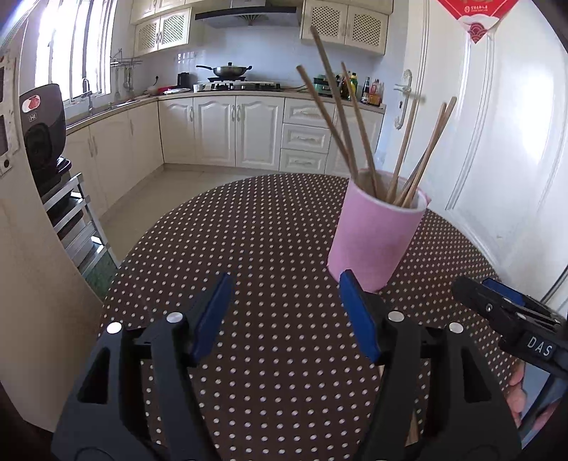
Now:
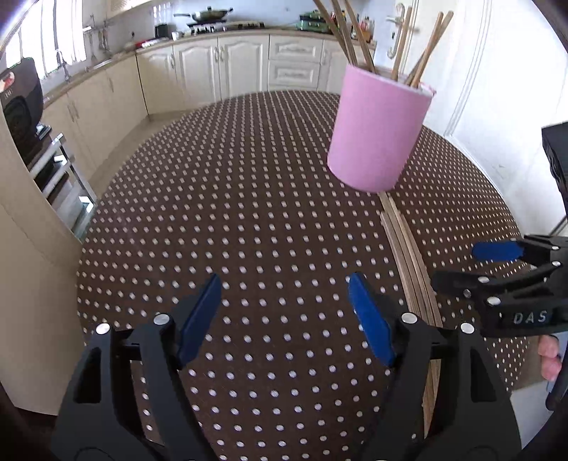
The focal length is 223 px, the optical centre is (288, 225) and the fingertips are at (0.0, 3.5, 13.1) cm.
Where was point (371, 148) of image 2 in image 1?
[366, 256]
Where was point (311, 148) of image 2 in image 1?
[314, 246]
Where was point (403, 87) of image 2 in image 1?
[397, 209]
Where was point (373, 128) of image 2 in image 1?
[370, 239]
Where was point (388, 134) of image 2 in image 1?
[383, 244]
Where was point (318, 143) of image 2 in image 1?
[321, 240]
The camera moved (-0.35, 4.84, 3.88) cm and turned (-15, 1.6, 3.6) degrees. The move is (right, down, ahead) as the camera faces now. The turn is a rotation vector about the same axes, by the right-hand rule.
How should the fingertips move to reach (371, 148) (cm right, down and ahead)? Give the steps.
In image 1: (366, 256)
Lens distortion: too large to triangulate
Estimated depth ≈ 21.4 cm
Right of the camera ≈ 8.8 cm
Down from the camera ≈ -8.2 cm
Offset = (right, down, depth) − fingertips = (8.8, -8.2, 21.4) − (0.0, 3.5, 13.1) = (8.8, -11.7, 8.3) cm
If I closed now, would that point be between the fingertips? no
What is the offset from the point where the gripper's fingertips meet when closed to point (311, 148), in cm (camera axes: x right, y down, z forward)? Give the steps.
In image 1: (314, 246)
Lens distortion: too large to triangulate
Estimated depth ≈ 30.0 cm
Right of the camera ≈ 3.3 cm
Down from the camera ≈ -10.9 cm
Offset = (right, down, depth) − fingertips = (3.3, -10.9, 30.0) − (0.0, 3.5, 13.1) = (3.3, -14.4, 16.9) cm
If I closed now, would that point be between the fingertips? no
